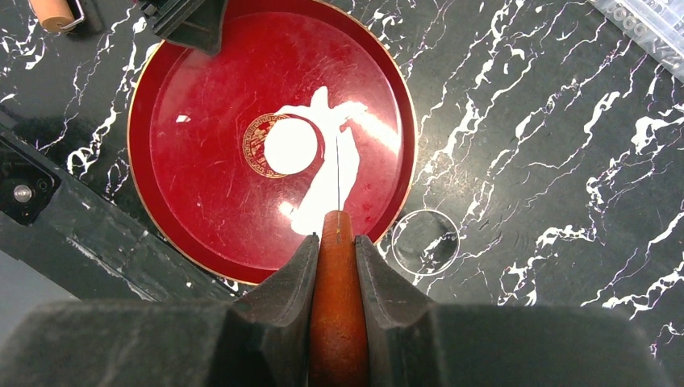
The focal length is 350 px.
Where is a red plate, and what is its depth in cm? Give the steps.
Position in the image: (248, 118)
Opposite edges: (134, 180), (405, 84)
Apparent size = √((405 - 134)² + (180 - 84)²) = 288 px
Physical size ≈ 31.1 cm
Distance = focal length × physical size / apparent size = 350 × 31.1 / 288 = 37.8 cm
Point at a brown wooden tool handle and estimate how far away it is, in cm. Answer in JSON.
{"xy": [338, 350], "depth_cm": 8.6}
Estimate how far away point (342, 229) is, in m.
0.143
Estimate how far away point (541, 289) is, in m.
0.393
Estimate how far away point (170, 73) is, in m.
0.376
